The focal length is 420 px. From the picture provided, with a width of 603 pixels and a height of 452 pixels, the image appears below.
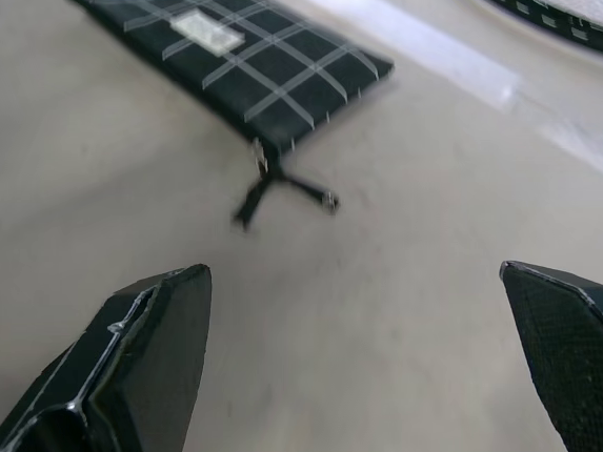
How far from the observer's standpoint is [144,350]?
6.4 cm

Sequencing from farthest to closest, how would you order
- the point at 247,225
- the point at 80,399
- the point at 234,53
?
the point at 234,53 > the point at 247,225 > the point at 80,399

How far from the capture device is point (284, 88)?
23.1cm

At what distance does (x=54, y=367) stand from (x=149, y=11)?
281 millimetres

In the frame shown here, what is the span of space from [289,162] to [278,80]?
0.165 ft

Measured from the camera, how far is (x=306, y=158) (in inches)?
9.07

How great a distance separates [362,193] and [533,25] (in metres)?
0.269

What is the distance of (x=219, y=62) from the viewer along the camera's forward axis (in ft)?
0.809

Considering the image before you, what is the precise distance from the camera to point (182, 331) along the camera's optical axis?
3.12 inches

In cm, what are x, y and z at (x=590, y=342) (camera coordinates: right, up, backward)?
(4.8, -1.9, -6.7)

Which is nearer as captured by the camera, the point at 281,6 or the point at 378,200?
the point at 378,200

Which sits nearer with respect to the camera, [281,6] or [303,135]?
[303,135]

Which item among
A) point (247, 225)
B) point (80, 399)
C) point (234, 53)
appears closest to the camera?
point (80, 399)

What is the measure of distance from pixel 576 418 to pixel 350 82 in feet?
0.690

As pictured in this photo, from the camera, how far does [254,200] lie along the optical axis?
0.664ft

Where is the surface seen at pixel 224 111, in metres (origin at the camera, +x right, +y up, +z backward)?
(-0.041, 0.062, -0.226)

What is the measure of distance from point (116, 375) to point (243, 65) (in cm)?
21.9

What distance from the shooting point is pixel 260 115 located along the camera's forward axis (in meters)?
0.217

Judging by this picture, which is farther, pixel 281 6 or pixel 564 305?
pixel 281 6

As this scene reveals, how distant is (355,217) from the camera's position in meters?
0.207

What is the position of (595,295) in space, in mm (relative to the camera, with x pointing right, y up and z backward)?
(51, -12, -70)

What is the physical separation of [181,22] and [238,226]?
0.532 ft

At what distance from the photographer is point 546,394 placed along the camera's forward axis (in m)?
0.080
